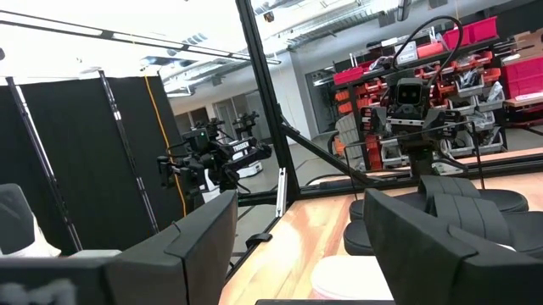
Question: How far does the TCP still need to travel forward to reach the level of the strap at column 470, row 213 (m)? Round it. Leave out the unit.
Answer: 0.18

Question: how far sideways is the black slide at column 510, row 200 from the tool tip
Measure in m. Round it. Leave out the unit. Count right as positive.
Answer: +0.31

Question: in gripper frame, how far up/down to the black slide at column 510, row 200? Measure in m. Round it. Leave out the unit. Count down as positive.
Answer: +0.13

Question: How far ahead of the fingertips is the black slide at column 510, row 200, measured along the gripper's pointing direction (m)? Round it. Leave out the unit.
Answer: 0.23

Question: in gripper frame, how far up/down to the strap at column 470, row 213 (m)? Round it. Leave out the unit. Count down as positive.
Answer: +0.12

